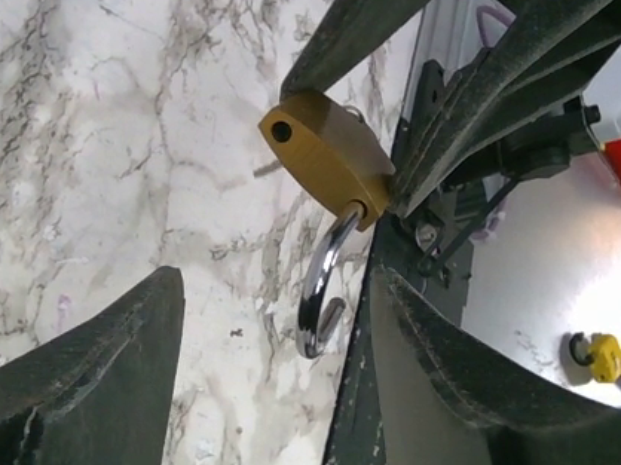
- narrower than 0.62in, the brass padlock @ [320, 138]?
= No.
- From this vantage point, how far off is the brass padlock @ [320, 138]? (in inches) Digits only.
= 6.1
